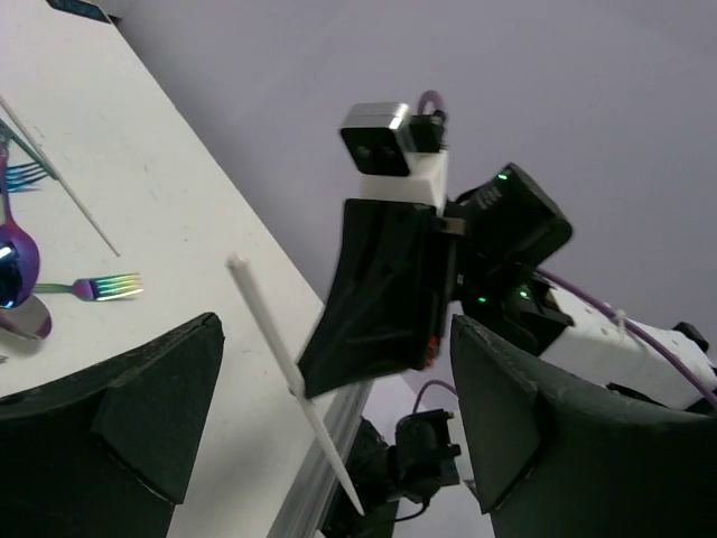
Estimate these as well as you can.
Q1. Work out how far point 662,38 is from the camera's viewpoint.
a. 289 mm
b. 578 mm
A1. b

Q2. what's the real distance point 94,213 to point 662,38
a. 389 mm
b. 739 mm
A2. b

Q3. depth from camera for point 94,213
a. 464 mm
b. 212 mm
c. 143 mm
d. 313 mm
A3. a

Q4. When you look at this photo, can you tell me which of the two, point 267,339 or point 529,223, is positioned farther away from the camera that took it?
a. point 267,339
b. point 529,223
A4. b

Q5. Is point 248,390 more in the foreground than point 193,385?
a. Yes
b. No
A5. b

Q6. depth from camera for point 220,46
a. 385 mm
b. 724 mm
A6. b

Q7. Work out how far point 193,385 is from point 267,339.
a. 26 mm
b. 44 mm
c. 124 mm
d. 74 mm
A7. d

